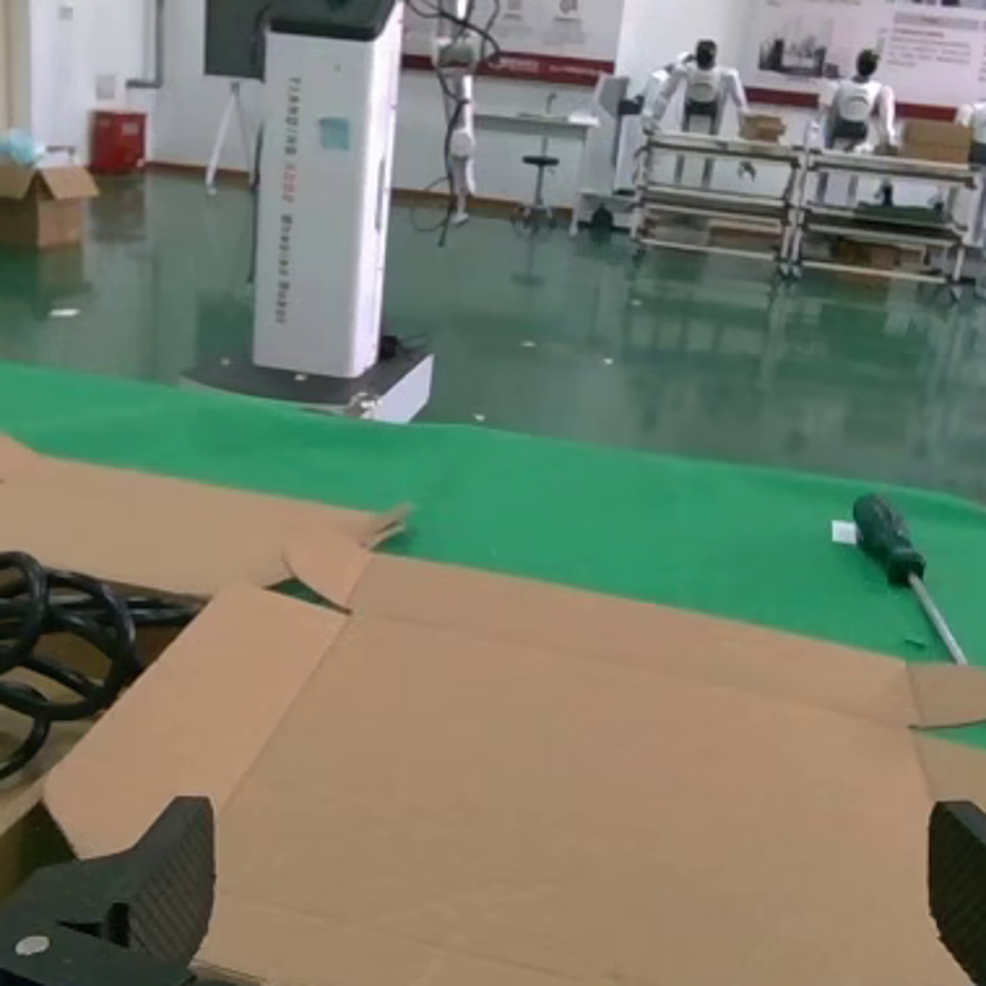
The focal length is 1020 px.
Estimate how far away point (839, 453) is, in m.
3.283
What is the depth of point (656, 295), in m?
5.210
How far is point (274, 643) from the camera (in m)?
0.425
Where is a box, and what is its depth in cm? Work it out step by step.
Pixel: (932, 141)
Endpoints: (905, 137), (969, 145)
Size in the image = sqrt((969 - 905)**2 + (145 - 137)**2) = 64 px
True size ~ 35.5 cm
Depth = focal length * true size / size in the image = 1020 * 35.5 / 64 = 565.8 cm
